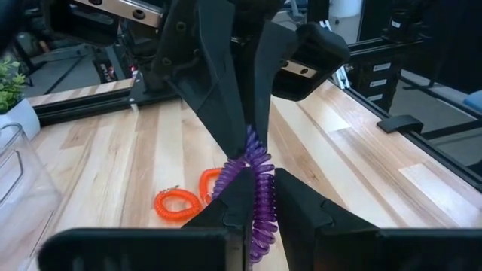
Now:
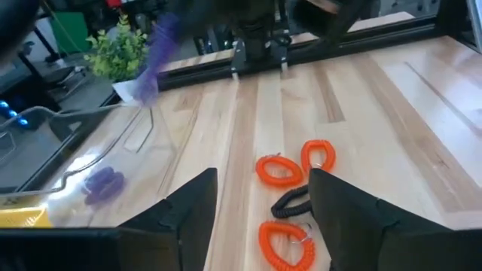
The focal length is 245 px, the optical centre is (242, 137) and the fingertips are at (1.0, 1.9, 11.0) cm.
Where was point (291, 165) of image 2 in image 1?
[189, 196]
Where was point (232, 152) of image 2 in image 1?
[129, 190]
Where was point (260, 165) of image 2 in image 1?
[158, 200]
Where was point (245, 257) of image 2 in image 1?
out of view
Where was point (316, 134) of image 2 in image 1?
[214, 162]
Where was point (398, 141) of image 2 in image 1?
[283, 162]
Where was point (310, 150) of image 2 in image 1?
[208, 180]
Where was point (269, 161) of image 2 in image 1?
[167, 195]
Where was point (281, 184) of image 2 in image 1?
[180, 217]
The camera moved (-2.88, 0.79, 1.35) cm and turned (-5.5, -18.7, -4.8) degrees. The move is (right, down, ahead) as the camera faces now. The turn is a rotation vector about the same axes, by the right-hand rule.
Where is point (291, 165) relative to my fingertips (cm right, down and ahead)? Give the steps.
Match in image 1: (189, 196)
Lens distortion: small
With the camera's turn undone = (189, 196) rotated by (5.5, 18.7, 4.8) degrees = (266, 169)
Shift in x = 266 - 291 = -25 px
Pixels from centre = 266 - 242 = 24 px
Depth = (focal length * move right - pixels from centre * move ahead) / shift = (245 * (-2.88) - 24 * 1.35) / (-25) = (-705.6 - 32.4) / (-25) = -738 / (-25) = 29.5 cm
Right of the camera = (x - centre x) * depth / focal length = (291 - 242) * 29.5 / 245 = 5.9 cm
Down from the camera = (y - centre y) * depth / focal length = (165 - 137) * 29.5 / 245 = 3.4 cm
From the fingertips = (right, down, depth) - fingertips = (5.9, 3.4, 29.5) - (1.0, 1.9, 11.0) = (4.9, 1.5, 18.5) cm
Between the fingers? no
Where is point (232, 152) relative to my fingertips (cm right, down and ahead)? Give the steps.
Match in image 1: (129, 190)
Lens distortion: small
With the camera's turn undone = (129, 190) rotated by (5.5, 18.7, 4.8) degrees = (214, 157)
Shift in x = 214 - 232 = -18 px
Pixels from centre = 214 - 242 = -28 px
Depth = (focal length * move right - pixels from centre * move ahead) / shift = (245 * (-2.88) - (-28) * 1.35) / (-18) = (-705.6 - (-37.8)) / (-18) = -667.8 / (-18) = 37.1 cm
Right of the camera = (x - centre x) * depth / focal length = (232 - 242) * 37.1 / 245 = -1.5 cm
Down from the camera = (y - centre y) * depth / focal length = (152 - 137) * 37.1 / 245 = 2.3 cm
From the fingertips = (right, down, depth) - fingertips = (-1.5, 2.3, 37.1) - (1.0, 1.9, 11.0) = (-2.5, 0.4, 26.1) cm
Between the fingers? no
